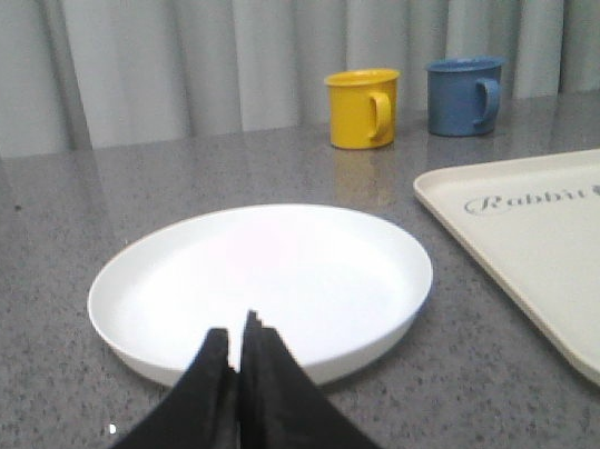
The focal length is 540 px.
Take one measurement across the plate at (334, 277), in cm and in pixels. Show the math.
Physical span ≈ 17.4 cm
Edges: (88, 296), (427, 292)
Span in pixels = √((427 - 88)² + (296 - 292)²) = 339 px
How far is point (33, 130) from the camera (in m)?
0.71
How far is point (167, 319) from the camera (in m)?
0.30
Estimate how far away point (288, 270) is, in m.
0.34
